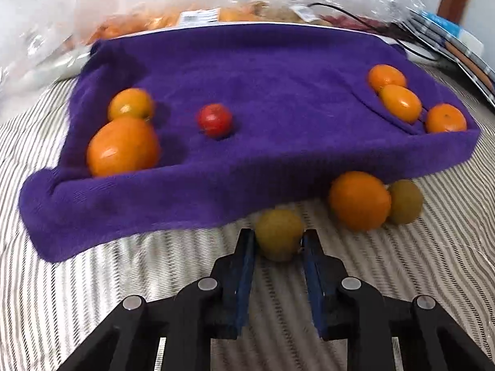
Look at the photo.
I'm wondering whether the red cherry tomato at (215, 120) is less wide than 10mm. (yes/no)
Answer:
No
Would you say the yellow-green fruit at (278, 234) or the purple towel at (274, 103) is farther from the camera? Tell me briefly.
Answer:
The purple towel sits farther back.
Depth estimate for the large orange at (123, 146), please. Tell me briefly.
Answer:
Estimated at 111mm.
